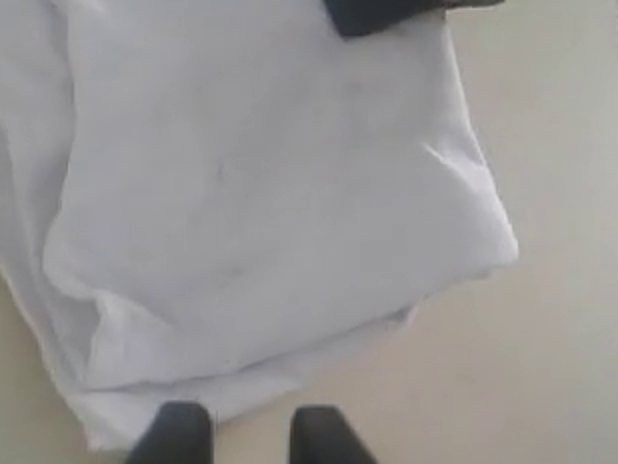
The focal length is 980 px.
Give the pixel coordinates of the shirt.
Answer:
(241,165)

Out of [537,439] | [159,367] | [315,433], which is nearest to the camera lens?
[315,433]

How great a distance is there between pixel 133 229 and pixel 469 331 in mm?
201

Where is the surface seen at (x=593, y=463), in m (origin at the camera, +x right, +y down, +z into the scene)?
(0.146, 0.119, 0.511)

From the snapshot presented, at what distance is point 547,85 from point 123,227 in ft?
1.128

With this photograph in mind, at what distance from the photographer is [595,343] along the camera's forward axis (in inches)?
21.72

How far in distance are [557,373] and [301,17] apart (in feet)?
0.799

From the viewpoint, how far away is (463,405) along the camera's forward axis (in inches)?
19.65

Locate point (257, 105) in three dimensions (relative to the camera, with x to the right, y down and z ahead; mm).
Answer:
(-22, -54, 417)

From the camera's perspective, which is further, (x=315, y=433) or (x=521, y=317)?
(x=521, y=317)

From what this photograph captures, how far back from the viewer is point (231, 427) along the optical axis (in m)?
0.445

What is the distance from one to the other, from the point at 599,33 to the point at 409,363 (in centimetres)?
32.3

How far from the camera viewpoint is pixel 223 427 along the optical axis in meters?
0.444

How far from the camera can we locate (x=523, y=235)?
0.572 m

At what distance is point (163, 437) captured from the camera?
0.106 meters

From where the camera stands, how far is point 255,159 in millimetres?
416

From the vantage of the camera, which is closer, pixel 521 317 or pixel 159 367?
pixel 159 367

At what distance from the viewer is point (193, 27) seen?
0.418 m
